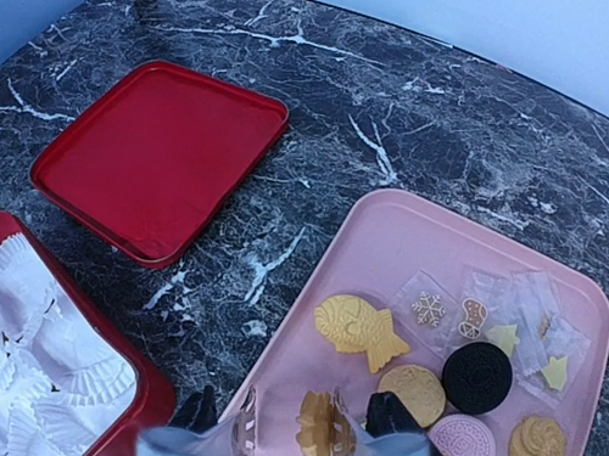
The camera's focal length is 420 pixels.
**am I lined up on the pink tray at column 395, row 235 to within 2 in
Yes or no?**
no

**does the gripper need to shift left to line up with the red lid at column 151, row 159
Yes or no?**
yes

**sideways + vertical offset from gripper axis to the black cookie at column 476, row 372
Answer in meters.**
right by 0.114 m and down by 0.106 m

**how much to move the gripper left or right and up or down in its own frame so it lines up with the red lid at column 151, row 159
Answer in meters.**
left by 0.120 m and down by 0.029 m

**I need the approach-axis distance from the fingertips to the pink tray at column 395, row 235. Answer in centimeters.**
approx. 19.2 cm

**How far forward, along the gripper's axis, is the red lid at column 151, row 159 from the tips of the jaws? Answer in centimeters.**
approx. 26.1 cm

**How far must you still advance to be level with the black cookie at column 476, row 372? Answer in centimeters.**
approx. 9.6 cm

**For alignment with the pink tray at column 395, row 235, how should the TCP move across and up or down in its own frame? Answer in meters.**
right by 0.074 m and down by 0.062 m

